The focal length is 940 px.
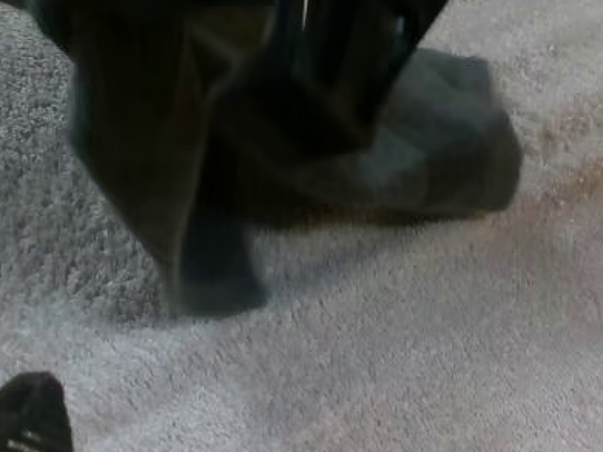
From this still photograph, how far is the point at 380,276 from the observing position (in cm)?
40.6

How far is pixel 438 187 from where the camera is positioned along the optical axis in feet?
1.40

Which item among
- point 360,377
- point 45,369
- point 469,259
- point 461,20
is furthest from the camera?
point 461,20

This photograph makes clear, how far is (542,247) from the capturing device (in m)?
0.44

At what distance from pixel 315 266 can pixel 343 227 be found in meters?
0.02

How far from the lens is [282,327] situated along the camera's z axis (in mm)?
379

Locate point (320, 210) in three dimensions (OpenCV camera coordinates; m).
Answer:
(0.008, -0.007, 0.408)

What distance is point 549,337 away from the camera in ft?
1.39

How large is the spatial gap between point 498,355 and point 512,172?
0.10 meters

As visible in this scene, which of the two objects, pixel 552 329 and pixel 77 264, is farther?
pixel 552 329

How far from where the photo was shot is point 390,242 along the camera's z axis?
414 millimetres

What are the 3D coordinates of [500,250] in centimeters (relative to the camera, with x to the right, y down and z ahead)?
(9.2, 1.1, 43.5)

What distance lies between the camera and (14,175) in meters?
0.36

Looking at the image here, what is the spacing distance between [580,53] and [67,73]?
0.28 m

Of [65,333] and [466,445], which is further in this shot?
[466,445]

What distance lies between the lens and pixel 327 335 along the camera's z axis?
385mm

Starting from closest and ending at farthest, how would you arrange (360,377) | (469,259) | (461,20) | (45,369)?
(45,369)
(360,377)
(469,259)
(461,20)

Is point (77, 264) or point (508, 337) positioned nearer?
point (77, 264)

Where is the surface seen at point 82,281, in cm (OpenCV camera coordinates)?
(-8.2, 2.1, 35.7)

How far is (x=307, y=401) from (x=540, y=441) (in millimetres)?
105

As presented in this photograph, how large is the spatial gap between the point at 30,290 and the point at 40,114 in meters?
0.07

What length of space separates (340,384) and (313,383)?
0.01m

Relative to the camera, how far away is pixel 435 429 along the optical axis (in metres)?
0.39
